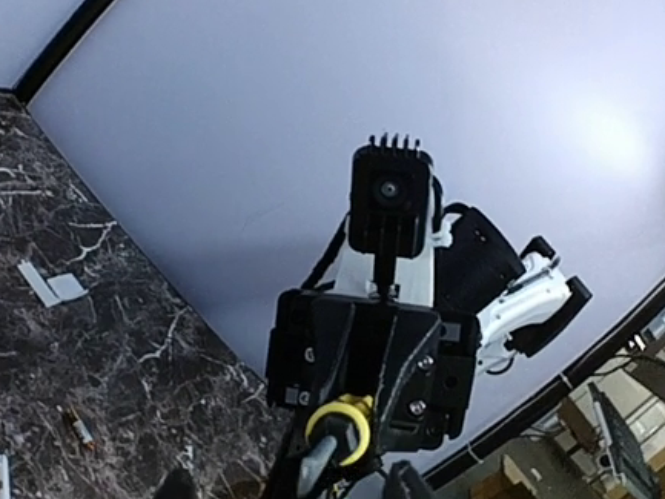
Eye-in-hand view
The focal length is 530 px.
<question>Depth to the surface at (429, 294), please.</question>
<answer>about 26.7 cm</answer>
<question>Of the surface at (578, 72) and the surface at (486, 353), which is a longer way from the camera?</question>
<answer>the surface at (578, 72)</answer>
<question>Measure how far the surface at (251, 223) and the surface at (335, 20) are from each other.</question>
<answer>about 34.6 cm</answer>
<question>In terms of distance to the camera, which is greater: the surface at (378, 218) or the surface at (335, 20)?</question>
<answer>the surface at (335, 20)</answer>
